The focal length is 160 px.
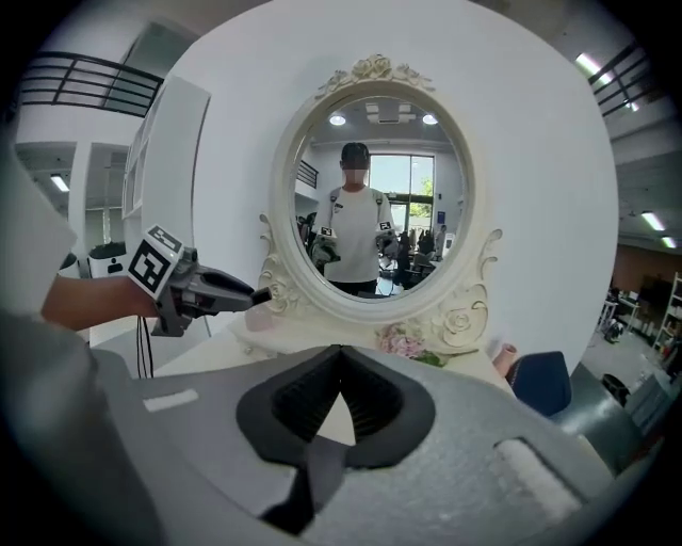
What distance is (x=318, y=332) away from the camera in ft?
1.426

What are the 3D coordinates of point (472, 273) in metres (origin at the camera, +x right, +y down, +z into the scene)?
(0.292, 0.010, 0.300)

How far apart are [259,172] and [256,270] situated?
0.325 meters

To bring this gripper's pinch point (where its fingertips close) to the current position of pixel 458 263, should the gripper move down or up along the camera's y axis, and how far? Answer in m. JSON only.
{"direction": "up", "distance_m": 0.064}

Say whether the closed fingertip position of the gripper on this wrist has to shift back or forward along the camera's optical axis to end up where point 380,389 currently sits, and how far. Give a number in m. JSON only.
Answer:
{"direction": "back", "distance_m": 0.035}

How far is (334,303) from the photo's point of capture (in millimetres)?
412

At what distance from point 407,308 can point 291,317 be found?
1.096 ft

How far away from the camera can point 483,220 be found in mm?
268

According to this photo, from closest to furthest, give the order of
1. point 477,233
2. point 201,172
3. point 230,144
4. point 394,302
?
point 477,233
point 394,302
point 230,144
point 201,172

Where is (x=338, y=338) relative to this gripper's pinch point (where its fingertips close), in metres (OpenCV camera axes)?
(0.000, 0.135, 0.307)

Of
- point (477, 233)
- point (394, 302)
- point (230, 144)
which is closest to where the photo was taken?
point (477, 233)

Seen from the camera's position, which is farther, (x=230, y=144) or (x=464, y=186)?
(x=230, y=144)

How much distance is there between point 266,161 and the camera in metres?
0.411

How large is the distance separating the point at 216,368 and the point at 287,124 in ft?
2.380

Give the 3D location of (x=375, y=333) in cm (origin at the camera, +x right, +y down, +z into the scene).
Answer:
(9.2, 17.0, 40.3)

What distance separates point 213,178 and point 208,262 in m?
0.377

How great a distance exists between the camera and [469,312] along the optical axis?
320 mm

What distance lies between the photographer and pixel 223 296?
199mm

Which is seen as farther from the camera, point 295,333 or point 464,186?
point 295,333

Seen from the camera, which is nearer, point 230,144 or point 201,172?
point 230,144

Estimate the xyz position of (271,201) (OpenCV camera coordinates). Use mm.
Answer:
(-189, -184, 400)

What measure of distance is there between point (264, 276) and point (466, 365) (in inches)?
23.56

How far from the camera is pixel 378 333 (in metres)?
0.397

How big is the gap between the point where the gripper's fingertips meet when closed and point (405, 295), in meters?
0.331

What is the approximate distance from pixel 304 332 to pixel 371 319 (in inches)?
7.48

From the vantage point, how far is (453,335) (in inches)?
13.09

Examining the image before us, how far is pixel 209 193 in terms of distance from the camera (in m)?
0.536
